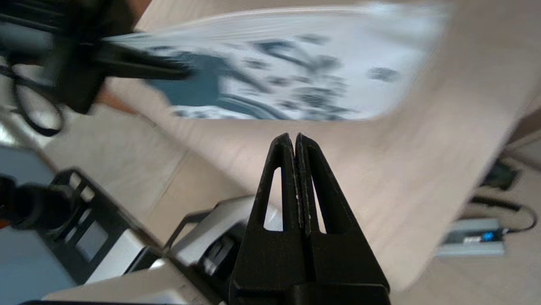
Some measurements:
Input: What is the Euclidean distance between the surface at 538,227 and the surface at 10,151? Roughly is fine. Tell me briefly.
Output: 80 in
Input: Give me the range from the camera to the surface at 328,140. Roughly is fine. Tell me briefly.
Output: It's 11 in away.
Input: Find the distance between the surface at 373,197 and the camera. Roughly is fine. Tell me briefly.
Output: Looks like 10 in.
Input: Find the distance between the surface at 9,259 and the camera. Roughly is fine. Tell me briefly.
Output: Somewhere near 32 in.
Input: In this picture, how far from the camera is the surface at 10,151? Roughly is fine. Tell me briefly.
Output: It's 52 in away.
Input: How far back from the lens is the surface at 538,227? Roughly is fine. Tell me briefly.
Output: Around 31 in.
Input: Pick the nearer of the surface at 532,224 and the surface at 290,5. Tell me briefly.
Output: The surface at 290,5, I think.
